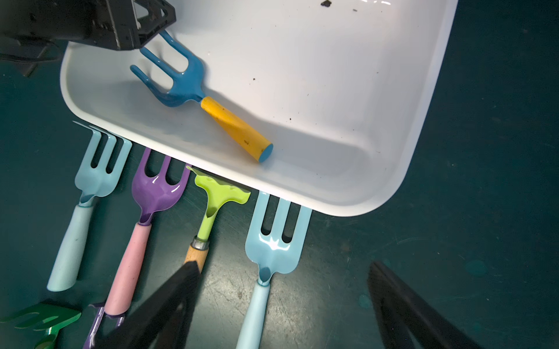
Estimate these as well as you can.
Determine if the end effector, advanced 0.22 meters along its pointing direction, would still be short of the pale blue fork at (272, 241).
no
By how much, and which way, is the pale blue fork at (272, 241) off to the side of the gripper in metres?
0.008 meters to the left
